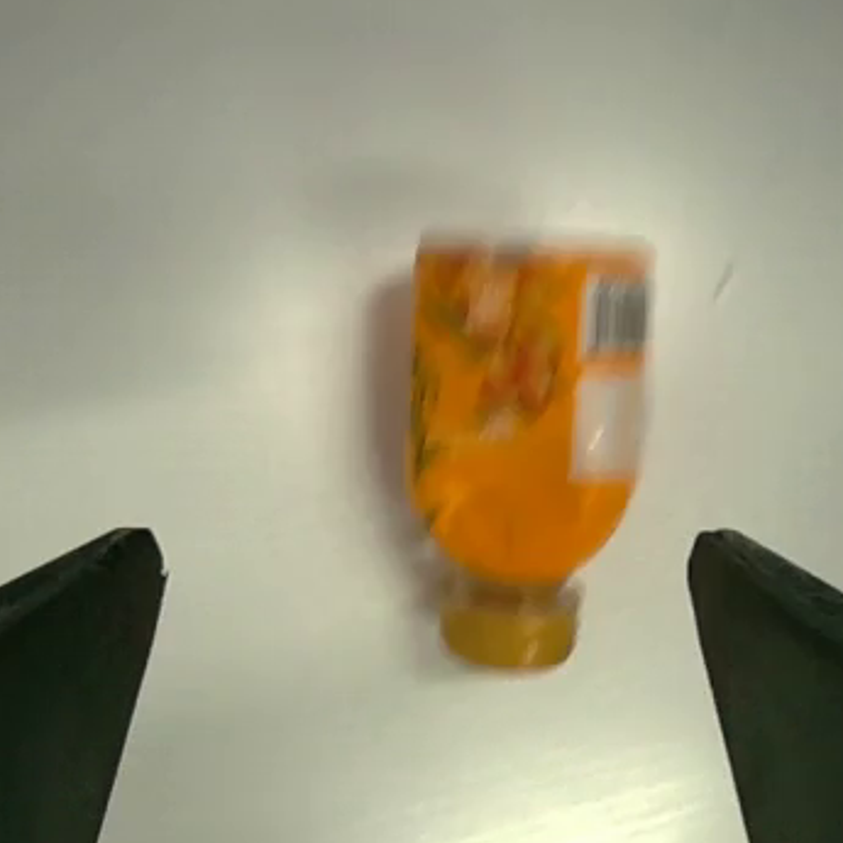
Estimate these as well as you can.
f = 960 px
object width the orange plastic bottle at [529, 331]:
6 cm
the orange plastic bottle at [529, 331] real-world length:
11 cm
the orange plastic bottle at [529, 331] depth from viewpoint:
22 cm
